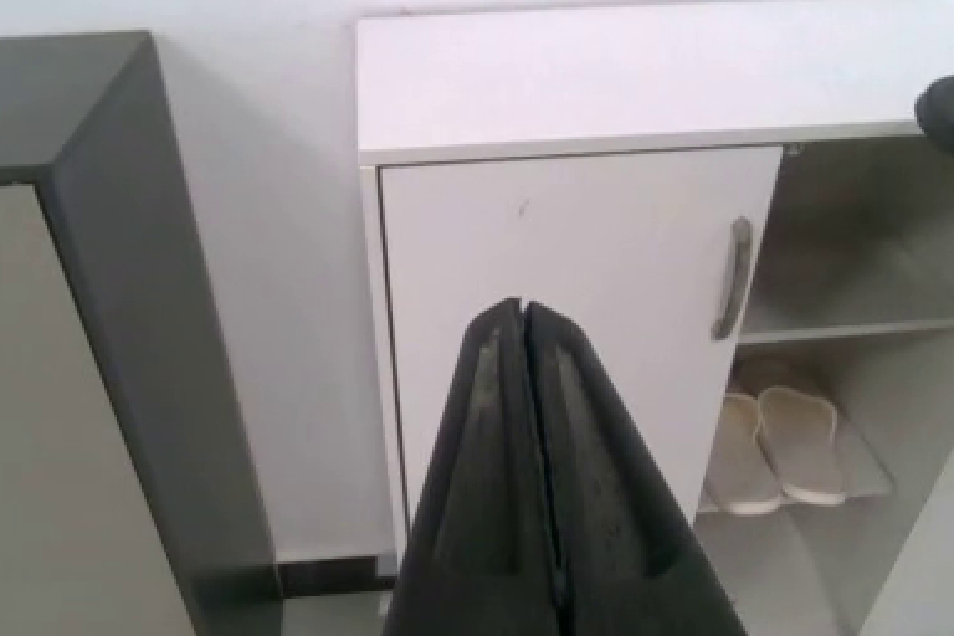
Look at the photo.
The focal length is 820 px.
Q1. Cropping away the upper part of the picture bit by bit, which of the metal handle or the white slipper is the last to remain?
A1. the white slipper

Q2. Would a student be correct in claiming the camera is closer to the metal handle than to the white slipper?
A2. yes

